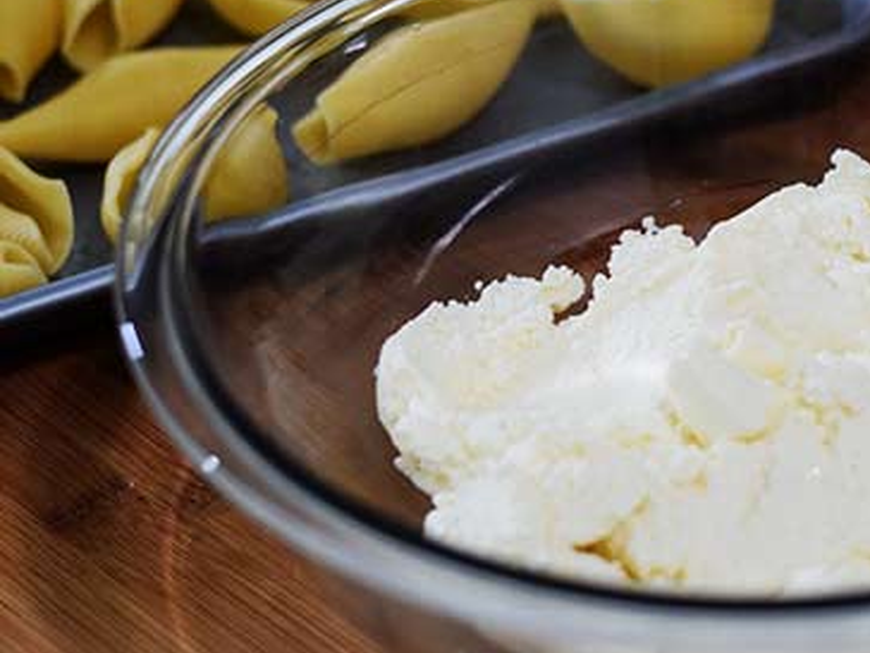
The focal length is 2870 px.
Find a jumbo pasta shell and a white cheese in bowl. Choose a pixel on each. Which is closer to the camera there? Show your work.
Jumbo pasta shell: at (417, 82), depth ≈ 63.0 cm
White cheese in bowl: at (737, 410), depth ≈ 53.5 cm
Comparison: 53.5 < 63.0
Closer to the camera: white cheese in bowl
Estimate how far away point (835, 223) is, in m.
0.58
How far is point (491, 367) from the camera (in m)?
0.57
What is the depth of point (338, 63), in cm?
61.1
